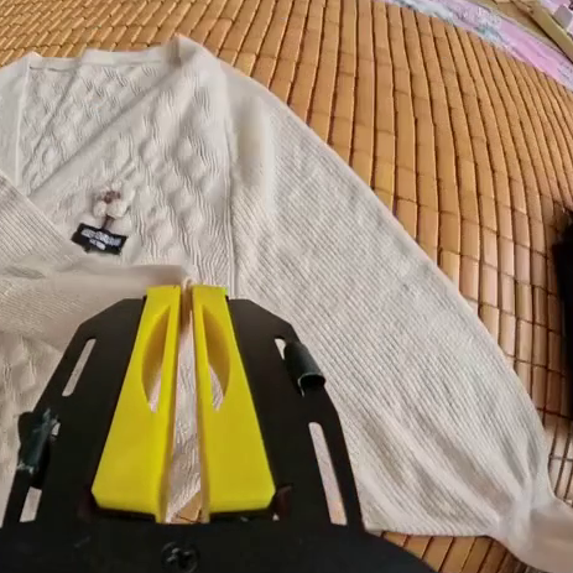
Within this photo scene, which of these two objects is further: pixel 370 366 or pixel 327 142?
pixel 327 142

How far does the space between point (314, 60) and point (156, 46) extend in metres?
0.218

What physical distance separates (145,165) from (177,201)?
0.200 ft

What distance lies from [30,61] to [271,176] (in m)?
0.416

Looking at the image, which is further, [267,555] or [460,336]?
[460,336]

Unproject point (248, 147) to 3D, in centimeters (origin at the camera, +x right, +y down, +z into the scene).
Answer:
(-3.4, -14.0, 33.8)

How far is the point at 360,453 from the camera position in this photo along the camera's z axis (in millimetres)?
274

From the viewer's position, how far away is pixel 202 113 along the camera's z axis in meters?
0.332

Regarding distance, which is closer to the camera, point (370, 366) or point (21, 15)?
point (370, 366)

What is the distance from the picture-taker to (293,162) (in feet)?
1.140

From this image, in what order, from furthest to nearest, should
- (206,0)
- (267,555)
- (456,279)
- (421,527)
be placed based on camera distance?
(206,0), (456,279), (421,527), (267,555)

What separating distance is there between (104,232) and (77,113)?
0.618 ft

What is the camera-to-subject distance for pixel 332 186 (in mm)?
347

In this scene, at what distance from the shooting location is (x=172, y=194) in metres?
0.311

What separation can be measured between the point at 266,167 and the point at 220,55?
20.5 cm

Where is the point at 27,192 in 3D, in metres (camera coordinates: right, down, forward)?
(-0.277, -0.107, 0.299)

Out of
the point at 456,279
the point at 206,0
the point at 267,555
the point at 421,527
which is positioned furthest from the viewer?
the point at 206,0

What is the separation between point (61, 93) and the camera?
34.6cm

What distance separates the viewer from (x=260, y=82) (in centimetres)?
38.6

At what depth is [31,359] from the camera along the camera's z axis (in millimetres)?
241

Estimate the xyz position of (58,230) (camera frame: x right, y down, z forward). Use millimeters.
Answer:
(-216, -55, 281)

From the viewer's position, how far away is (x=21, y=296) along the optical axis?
10.02 inches

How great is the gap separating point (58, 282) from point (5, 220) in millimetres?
110
